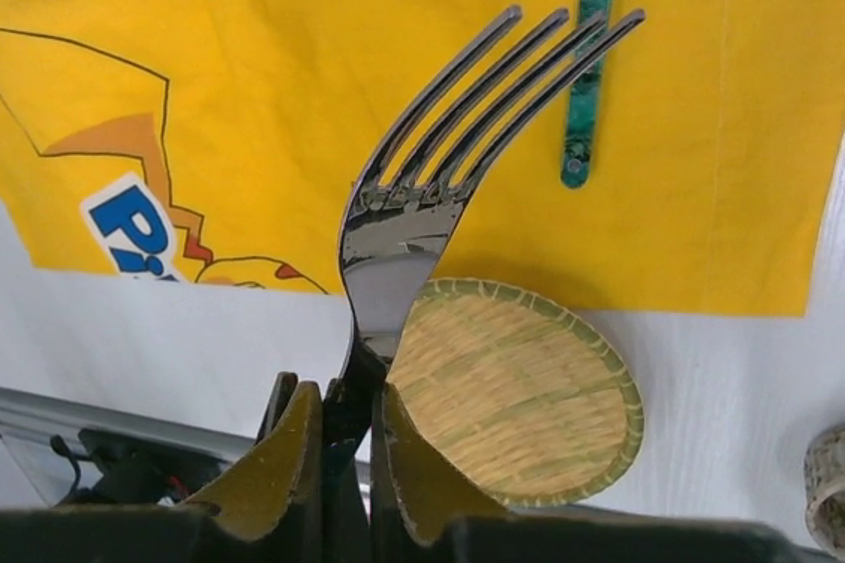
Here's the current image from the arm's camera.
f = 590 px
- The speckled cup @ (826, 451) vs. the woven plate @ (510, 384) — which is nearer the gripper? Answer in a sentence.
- The woven plate is nearest.
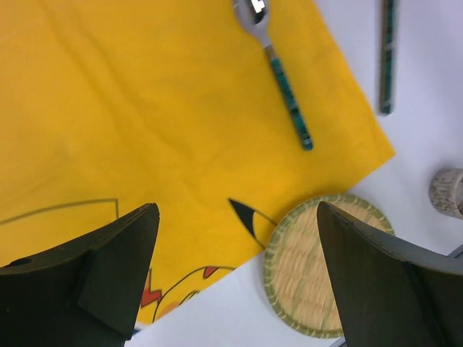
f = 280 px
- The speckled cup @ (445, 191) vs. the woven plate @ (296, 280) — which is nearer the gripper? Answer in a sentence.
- The woven plate is nearest.
